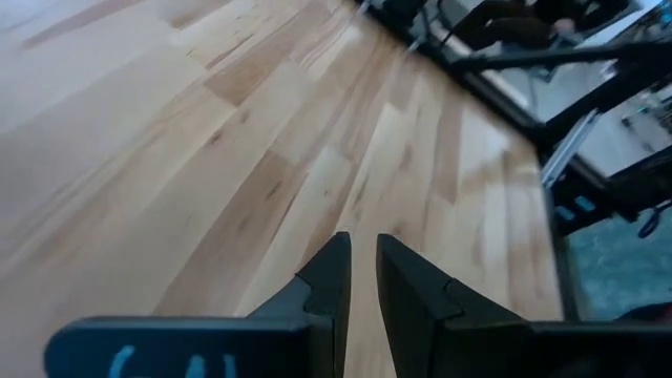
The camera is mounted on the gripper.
The surface at (621, 91) or the surface at (174, 152), farther from camera?
A) the surface at (621, 91) B) the surface at (174, 152)
Answer: A
Let me know whether the surface at (558, 330) is farther from the camera than 7 centimetres.
A) Yes B) No
Answer: B
I want the one farther from the camera, the surface at (93, 261) or the surface at (191, 224).
A) the surface at (93, 261) B) the surface at (191, 224)
Answer: B
what is distance between the surface at (621, 91) and the surface at (435, 231)
A) 398 centimetres B) 90 centimetres C) 43 centimetres D) 189 centimetres
Answer: C
